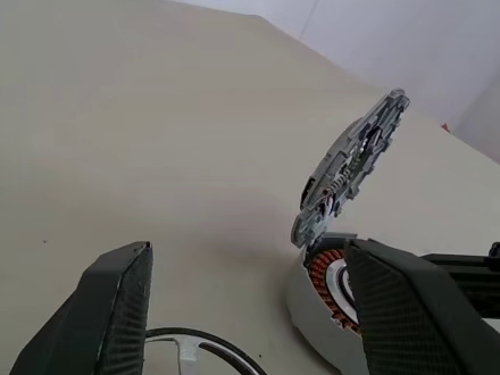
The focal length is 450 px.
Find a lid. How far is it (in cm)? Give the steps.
Position in the image: (350, 158)
Opposite edges: (294, 242), (399, 88)
Span in the image = √((399 - 294)² + (242 - 88)²) = 186 px
Physical span ≈ 8.7 cm
Depth = focal length × physical span / span in the image = 450 × 8.7 / 186 = 21.0 cm
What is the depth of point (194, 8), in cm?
76.6
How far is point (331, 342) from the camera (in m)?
0.210
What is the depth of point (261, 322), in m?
0.232
